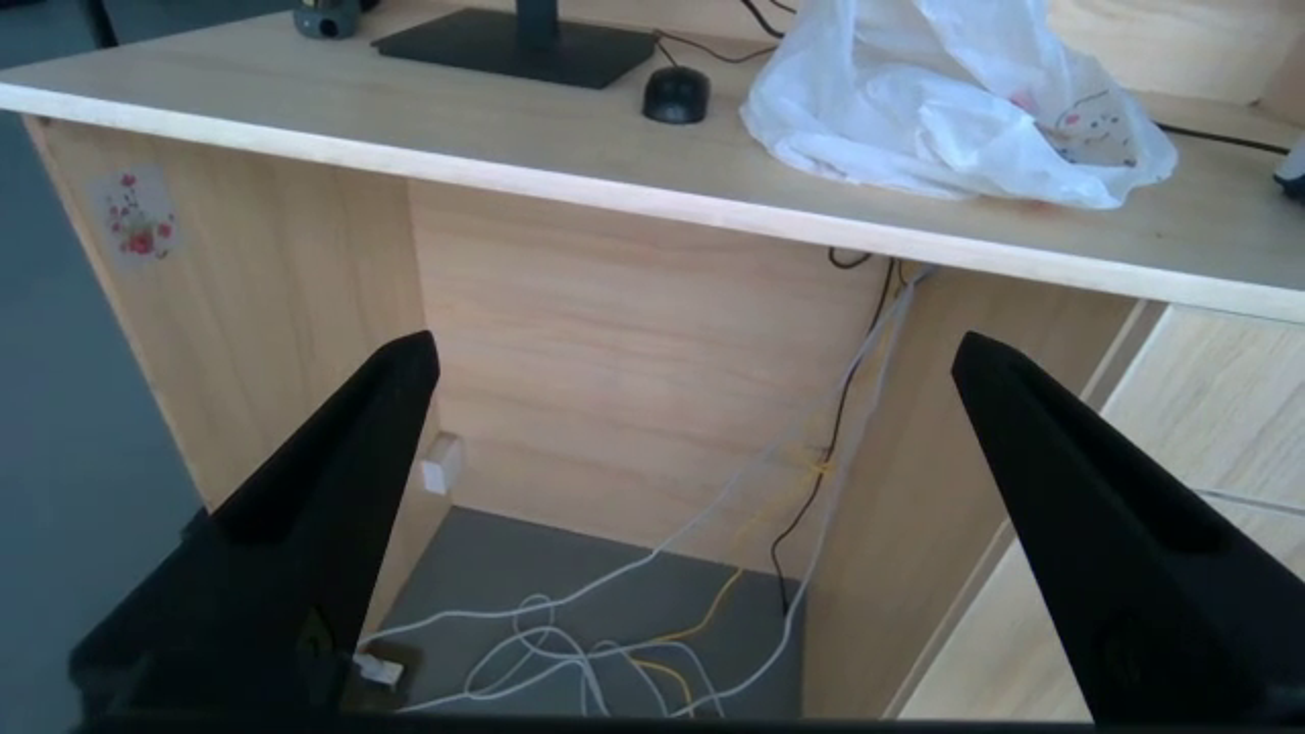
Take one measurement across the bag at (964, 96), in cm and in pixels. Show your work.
Physical size ≈ 27.3 cm
Endpoints: (753, 81), (1145, 110)
Apparent size = sqrt((1145 - 753)^2 + (110 - 81)^2) = 393 px
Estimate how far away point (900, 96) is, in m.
0.39
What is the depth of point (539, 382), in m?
1.14
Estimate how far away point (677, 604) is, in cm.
121.3
